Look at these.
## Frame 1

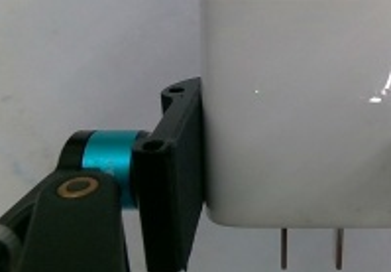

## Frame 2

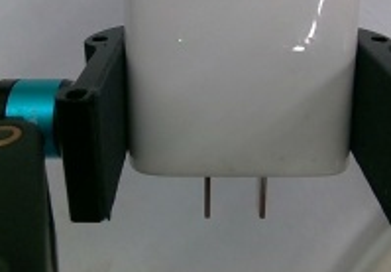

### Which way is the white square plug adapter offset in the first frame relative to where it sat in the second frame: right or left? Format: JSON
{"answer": "right"}

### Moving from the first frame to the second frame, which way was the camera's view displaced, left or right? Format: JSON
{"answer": "right"}

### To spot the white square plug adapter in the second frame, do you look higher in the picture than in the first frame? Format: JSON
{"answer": "yes"}

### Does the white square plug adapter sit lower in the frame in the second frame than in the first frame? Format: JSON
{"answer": "no"}

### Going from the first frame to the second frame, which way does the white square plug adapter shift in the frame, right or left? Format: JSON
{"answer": "left"}

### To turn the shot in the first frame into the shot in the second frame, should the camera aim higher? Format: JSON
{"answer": "no"}

